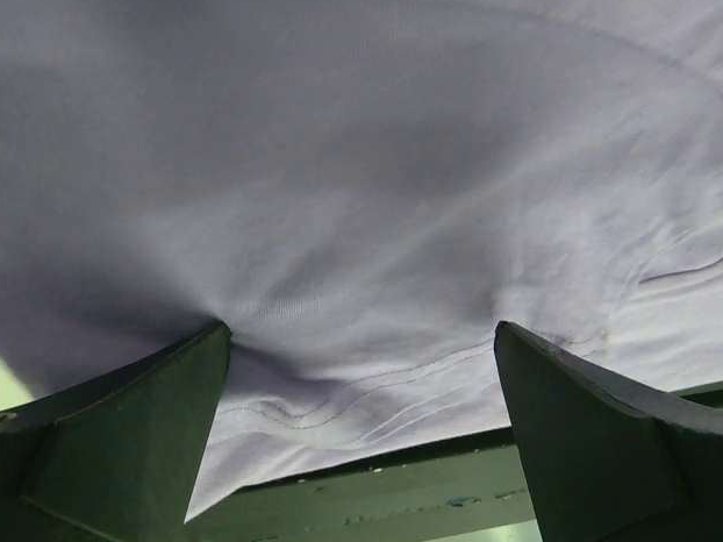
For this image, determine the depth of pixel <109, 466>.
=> 8.2 cm
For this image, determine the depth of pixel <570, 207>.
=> 12.9 cm
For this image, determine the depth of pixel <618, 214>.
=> 13.3 cm
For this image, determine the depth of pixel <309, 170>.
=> 10.7 cm
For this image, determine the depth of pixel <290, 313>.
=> 12.9 cm
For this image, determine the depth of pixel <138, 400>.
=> 9.2 cm
